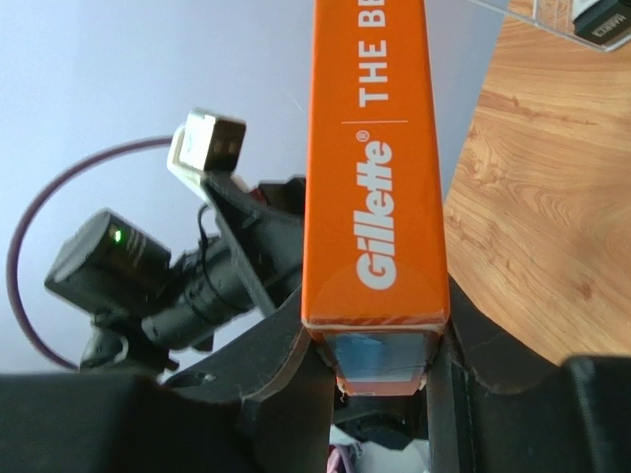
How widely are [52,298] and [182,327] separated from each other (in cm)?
50.6

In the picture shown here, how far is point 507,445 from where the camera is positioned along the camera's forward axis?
0.050 metres

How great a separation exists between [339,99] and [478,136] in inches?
24.31

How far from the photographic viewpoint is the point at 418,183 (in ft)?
0.320

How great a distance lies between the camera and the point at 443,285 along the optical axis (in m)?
0.090

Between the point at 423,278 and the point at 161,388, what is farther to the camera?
the point at 423,278

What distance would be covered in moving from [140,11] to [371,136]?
0.686 meters

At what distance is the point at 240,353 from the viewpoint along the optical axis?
0.089 metres

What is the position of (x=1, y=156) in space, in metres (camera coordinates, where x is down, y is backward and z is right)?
(-0.106, -0.734, -0.411)

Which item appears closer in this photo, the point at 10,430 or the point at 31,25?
the point at 10,430

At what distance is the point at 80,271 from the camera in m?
0.356

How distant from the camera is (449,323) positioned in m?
0.098

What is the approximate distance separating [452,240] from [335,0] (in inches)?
23.95

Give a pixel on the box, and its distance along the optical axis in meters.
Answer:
(375, 161), 0.101 meters

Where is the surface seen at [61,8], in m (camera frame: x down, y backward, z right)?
(-0.285, -0.678, -0.314)

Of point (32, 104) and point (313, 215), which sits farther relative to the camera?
point (32, 104)

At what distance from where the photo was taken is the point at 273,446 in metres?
0.065

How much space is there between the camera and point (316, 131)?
0.105 metres
